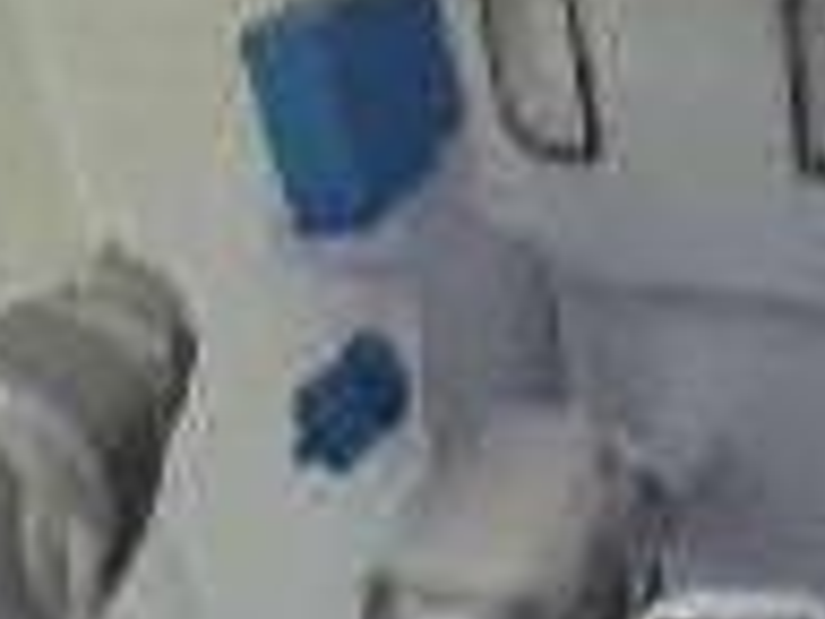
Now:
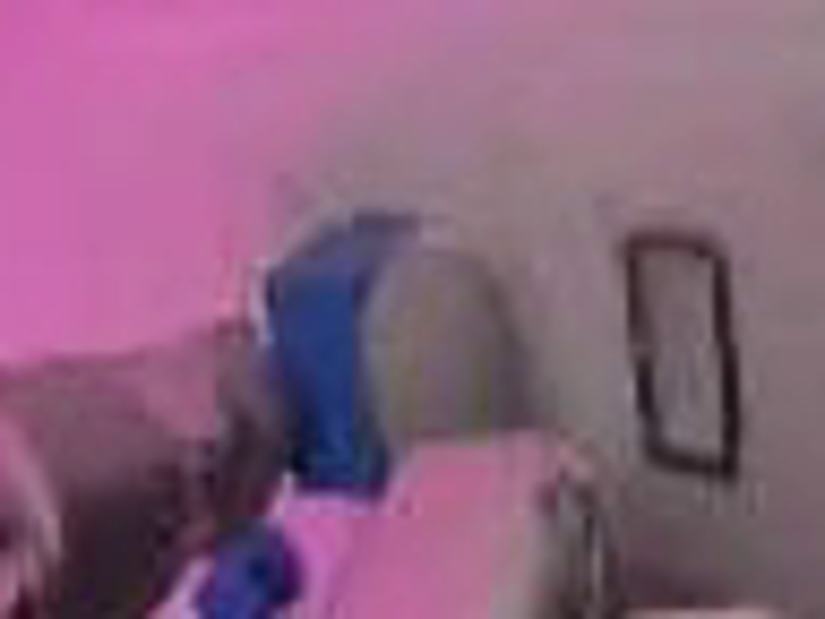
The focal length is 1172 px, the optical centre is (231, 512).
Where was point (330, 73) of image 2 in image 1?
out of view
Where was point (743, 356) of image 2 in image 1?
out of view
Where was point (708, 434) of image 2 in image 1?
out of view
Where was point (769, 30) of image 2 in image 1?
out of view
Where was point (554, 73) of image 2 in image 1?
out of view
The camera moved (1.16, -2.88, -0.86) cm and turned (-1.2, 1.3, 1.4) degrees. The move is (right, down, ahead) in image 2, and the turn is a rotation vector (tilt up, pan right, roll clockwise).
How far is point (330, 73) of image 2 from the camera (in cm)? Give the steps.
In image 1: out of view, so can't triangulate
Depth ≈ 13.3 cm
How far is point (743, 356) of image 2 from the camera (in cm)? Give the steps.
In image 1: out of view, so can't triangulate
Depth ≈ 11.2 cm
